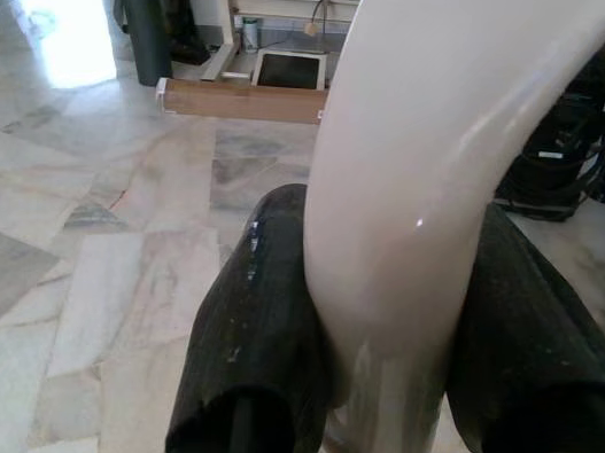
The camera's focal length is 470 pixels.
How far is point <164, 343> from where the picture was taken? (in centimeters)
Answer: 88.3 centimetres
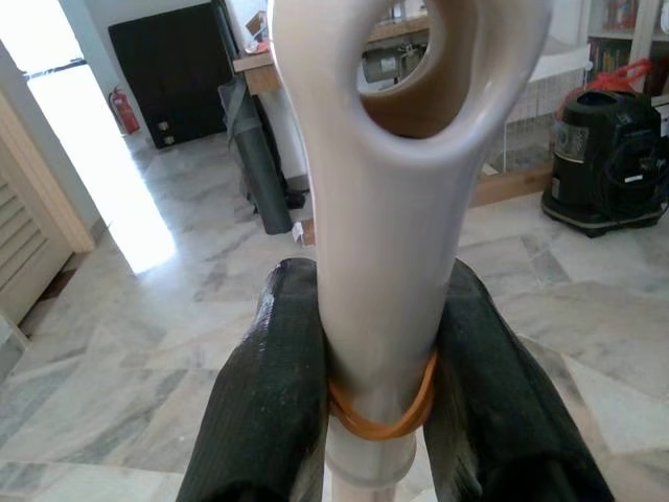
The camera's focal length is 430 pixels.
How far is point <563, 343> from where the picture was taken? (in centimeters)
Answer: 106.0 centimetres
